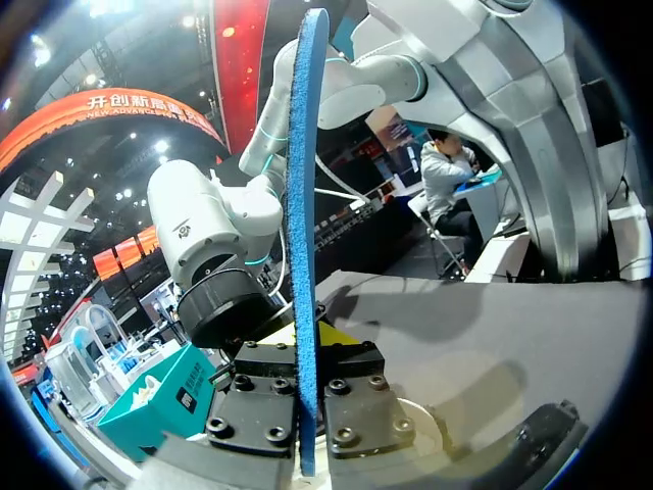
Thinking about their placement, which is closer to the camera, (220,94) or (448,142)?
(448,142)

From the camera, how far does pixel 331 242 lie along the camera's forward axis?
247.9cm

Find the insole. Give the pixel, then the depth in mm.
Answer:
[303, 255], 70 mm

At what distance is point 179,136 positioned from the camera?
3658 mm

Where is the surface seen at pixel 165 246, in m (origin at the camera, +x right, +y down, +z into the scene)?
(-0.164, 0.002, 0.189)

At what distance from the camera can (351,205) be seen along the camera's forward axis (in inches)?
106.37

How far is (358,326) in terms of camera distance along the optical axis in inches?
17.56

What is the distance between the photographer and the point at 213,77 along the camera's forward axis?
3.03 meters

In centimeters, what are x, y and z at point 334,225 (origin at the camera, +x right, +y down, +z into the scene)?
(17.9, -23.4, 260.3)

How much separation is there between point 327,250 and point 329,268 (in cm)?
20.7

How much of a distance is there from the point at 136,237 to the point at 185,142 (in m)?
3.01

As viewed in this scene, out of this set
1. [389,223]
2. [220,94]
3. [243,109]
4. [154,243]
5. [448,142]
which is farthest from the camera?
[154,243]

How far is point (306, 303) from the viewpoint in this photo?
71mm

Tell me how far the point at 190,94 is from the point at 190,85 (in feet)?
0.79

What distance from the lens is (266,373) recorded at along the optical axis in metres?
0.07

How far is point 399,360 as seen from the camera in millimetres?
276

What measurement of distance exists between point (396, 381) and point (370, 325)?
0.18 m

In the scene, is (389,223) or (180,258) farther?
(389,223)
